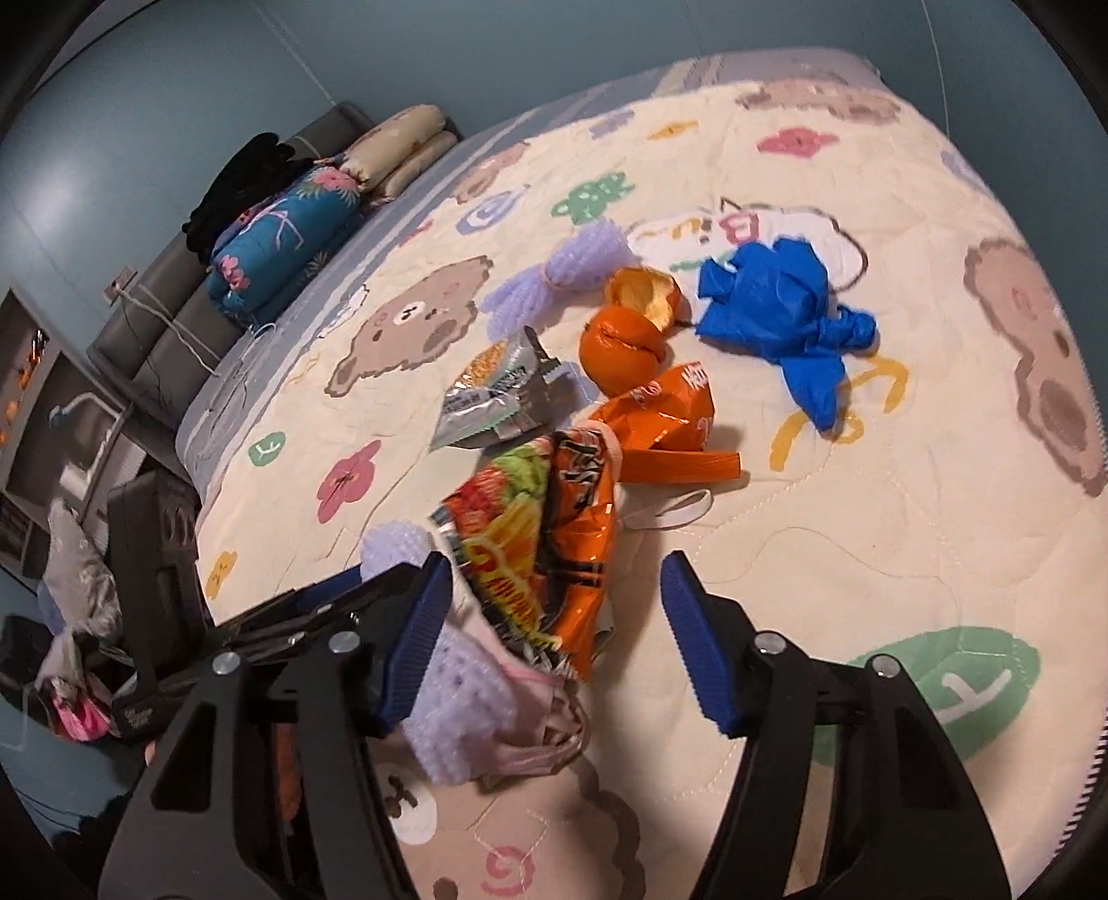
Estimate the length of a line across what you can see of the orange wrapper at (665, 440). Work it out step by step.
Physical size ~ 4.2 cm
Edges: (644, 384), (682, 482)
Size in the image = sqrt((682 - 644)**2 + (482 - 384)**2) = 105 px
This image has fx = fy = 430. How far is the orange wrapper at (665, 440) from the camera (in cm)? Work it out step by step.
Depth = focal length * physical size / size in the image = 430 * 4.2 / 105 = 17.2 cm
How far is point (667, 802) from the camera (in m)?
0.11
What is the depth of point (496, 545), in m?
0.13
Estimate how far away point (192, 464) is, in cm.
88.4
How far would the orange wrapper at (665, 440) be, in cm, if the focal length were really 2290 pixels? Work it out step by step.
Depth = focal length * physical size / size in the image = 2290 * 4.2 / 105 = 91.6 cm
